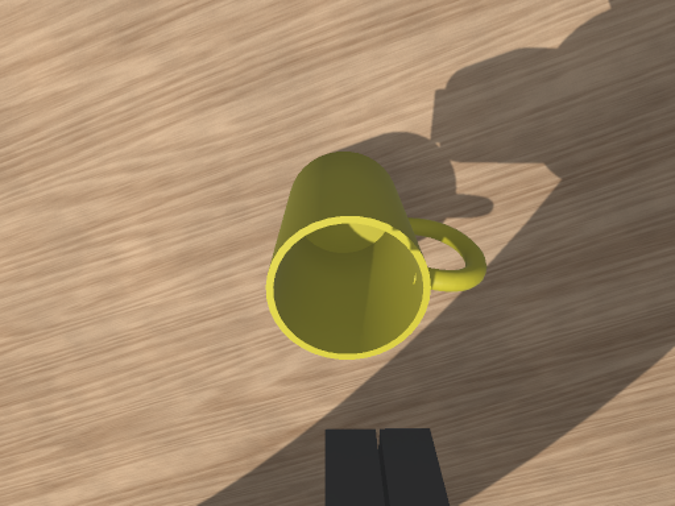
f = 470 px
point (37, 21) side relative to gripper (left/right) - Left.
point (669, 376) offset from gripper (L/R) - Right 24.4 centimeters.
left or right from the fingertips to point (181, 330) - Left.
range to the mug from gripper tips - 18.8 centimeters.
